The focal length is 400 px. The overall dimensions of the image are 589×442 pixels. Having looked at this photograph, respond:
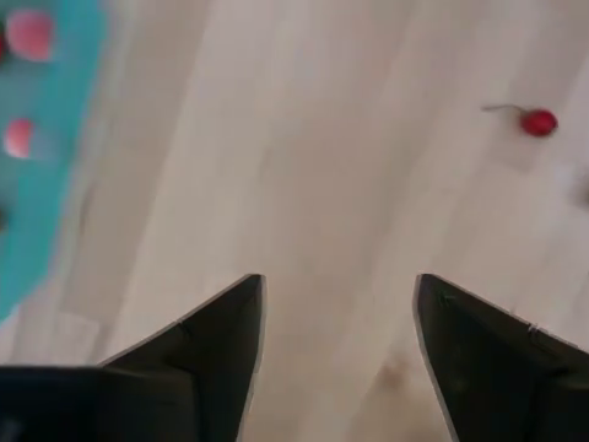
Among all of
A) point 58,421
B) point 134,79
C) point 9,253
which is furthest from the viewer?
point 9,253

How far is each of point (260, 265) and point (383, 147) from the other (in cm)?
14.1

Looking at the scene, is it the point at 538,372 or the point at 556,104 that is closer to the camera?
the point at 538,372

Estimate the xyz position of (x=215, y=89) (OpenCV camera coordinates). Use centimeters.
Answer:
(-6.0, -10.1, 30.4)

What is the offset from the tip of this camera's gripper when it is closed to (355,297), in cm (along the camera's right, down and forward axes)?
(4.3, 4.7, 24.0)

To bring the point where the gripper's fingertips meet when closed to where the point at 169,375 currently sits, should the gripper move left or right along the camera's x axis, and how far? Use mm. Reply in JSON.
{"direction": "left", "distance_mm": 28}

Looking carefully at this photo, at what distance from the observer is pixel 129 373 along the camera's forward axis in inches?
1.53

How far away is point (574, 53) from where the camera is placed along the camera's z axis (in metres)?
0.31

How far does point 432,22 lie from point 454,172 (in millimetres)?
117

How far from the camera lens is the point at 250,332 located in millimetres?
89

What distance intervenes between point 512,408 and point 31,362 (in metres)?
0.40

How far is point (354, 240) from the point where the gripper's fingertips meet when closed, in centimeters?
23.1

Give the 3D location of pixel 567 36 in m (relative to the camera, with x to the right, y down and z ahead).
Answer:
(0.214, -0.145, 0.308)

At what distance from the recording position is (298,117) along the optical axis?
312mm

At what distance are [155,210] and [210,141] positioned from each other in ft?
0.24

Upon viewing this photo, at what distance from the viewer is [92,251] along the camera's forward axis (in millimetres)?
327

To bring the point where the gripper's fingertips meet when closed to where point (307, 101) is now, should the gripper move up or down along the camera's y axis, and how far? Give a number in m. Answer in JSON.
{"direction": "up", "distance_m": 0.113}

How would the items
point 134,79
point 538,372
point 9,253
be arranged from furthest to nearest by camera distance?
1. point 9,253
2. point 134,79
3. point 538,372

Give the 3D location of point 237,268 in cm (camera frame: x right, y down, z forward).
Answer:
(-4.8, 4.0, 33.7)

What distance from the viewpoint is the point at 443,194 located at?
332 mm

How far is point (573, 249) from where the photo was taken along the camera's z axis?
1.146 feet

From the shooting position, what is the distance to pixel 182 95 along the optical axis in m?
0.30

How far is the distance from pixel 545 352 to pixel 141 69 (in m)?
0.31

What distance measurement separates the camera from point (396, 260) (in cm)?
34.3

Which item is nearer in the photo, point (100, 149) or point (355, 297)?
point (100, 149)

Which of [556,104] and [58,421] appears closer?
[58,421]

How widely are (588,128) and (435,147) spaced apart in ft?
0.43
